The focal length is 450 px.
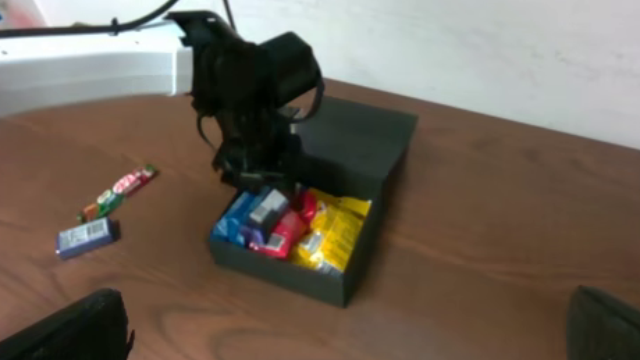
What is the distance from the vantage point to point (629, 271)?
631 mm

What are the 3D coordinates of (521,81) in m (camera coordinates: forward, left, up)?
(0.799, -0.368, 0.181)

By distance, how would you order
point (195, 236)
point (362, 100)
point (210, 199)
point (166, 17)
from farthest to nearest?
point (362, 100) → point (210, 199) → point (195, 236) → point (166, 17)

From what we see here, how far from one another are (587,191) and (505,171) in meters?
0.13

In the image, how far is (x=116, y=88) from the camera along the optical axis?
378 millimetres

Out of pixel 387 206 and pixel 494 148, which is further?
pixel 494 148

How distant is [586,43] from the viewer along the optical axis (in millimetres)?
707

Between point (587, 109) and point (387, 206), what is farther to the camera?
point (587, 109)

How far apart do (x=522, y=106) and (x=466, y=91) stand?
0.11 m

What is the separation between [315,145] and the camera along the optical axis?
28.88 inches

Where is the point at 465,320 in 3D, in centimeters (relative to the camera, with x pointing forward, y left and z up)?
(60.0, -19.4, -18.6)

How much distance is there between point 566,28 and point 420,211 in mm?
384

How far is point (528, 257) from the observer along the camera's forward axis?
25.80 inches

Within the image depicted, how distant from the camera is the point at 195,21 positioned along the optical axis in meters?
0.43

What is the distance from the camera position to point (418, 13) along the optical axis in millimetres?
791

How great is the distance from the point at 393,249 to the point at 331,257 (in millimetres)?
111

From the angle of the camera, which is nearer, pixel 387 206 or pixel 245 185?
pixel 245 185

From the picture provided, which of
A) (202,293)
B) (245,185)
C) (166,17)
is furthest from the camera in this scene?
(202,293)

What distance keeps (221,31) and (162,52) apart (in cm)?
7.0

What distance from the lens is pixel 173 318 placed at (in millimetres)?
627

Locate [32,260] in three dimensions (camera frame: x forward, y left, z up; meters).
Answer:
(0.701, 0.431, -0.121)

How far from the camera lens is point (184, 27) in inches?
16.33

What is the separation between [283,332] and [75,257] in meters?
0.34
